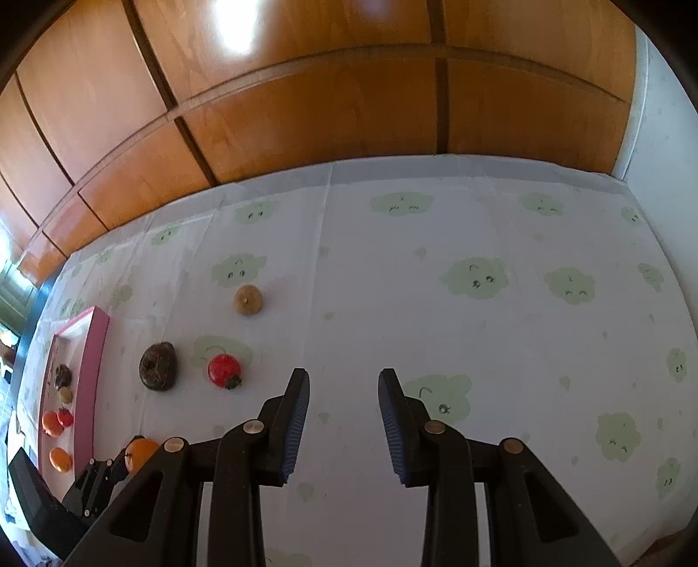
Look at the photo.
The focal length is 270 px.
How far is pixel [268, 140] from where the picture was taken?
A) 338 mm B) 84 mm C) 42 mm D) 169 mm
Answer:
A) 338 mm
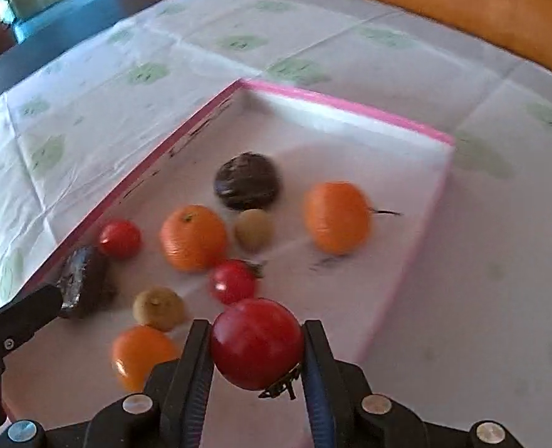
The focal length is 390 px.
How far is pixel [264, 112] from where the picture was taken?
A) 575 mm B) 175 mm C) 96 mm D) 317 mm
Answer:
D) 317 mm
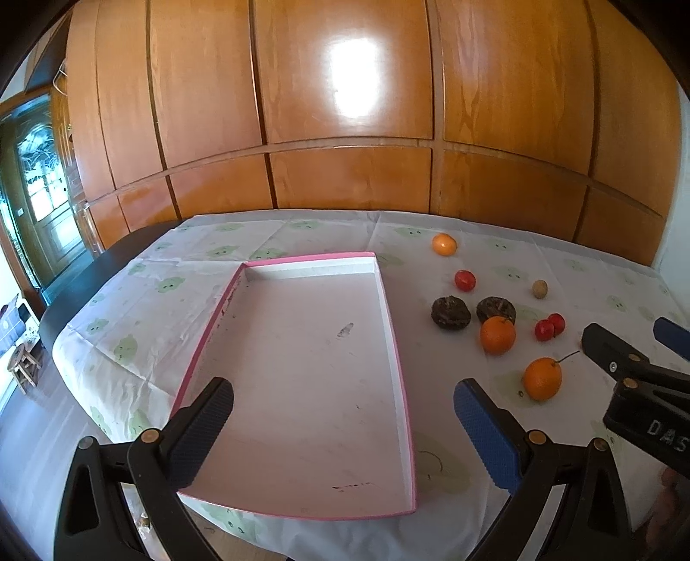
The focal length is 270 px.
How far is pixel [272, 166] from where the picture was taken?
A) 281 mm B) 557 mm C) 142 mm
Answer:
B) 557 mm
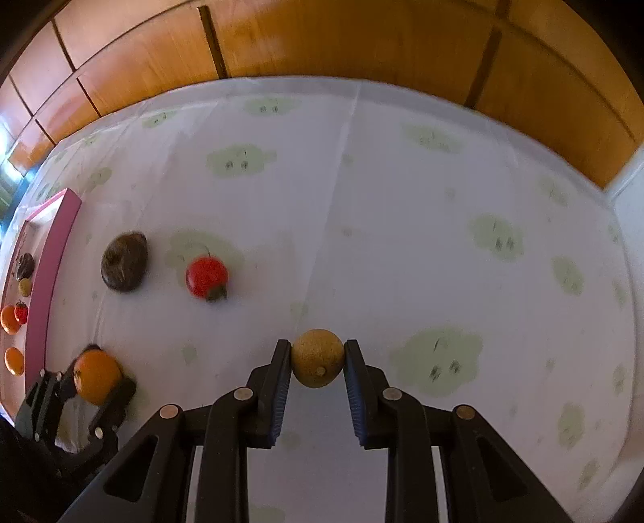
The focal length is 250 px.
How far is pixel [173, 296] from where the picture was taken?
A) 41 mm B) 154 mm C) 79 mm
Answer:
B) 154 mm
